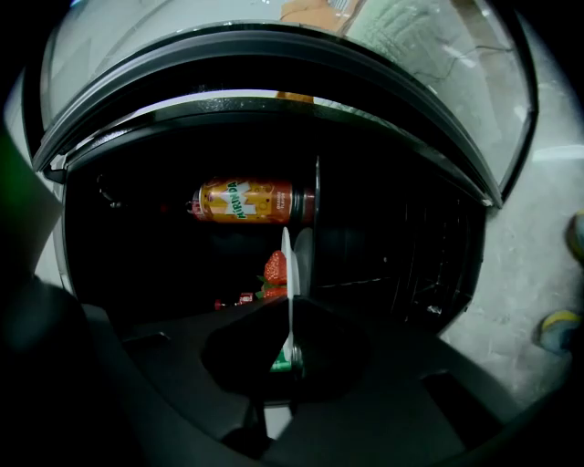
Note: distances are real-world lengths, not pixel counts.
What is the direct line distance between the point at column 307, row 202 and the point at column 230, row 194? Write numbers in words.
Ninety-one millimetres.

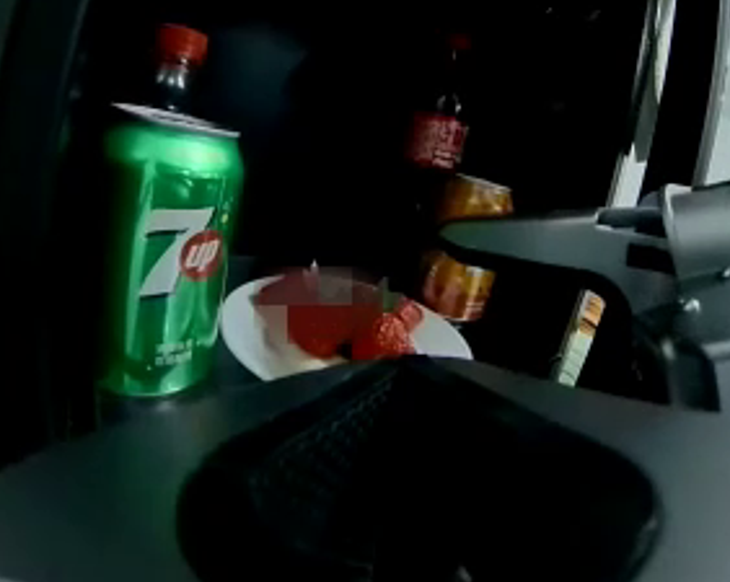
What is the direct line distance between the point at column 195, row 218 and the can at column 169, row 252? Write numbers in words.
Fifteen millimetres.

